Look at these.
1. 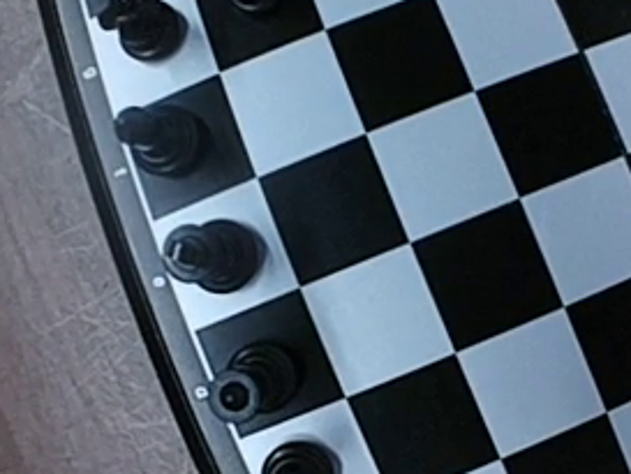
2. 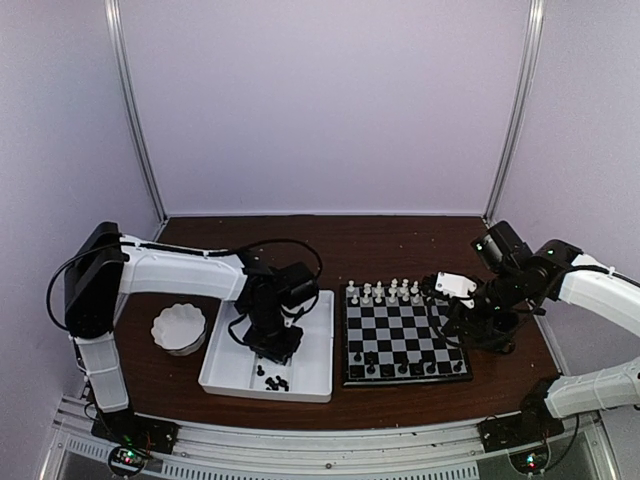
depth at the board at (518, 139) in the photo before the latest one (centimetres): 20.4
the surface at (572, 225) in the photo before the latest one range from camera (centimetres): 20.1
